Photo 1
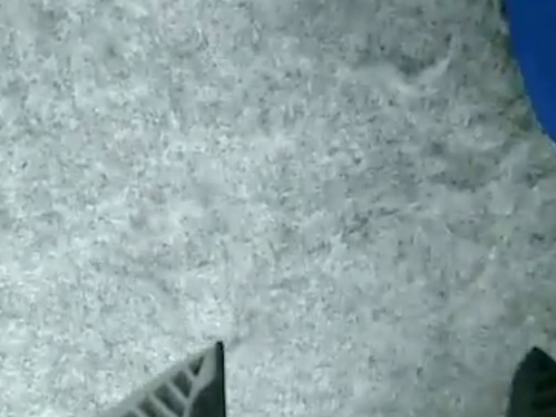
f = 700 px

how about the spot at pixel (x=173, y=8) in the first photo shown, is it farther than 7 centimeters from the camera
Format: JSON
{"estimate": true}

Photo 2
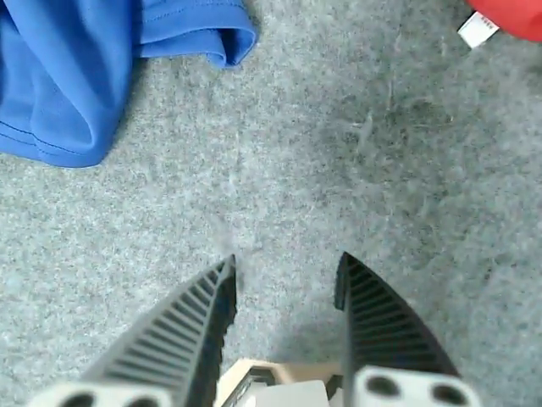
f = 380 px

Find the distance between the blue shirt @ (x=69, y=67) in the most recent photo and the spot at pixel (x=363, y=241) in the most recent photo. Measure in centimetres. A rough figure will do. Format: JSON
{"estimate_cm": 18}

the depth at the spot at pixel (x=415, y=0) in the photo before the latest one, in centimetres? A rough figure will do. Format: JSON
{"estimate_cm": 17}

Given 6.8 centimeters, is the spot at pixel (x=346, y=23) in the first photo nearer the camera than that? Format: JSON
{"estimate": false}

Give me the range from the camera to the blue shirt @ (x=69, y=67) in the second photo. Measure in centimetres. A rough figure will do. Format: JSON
{"estimate_cm": 17}

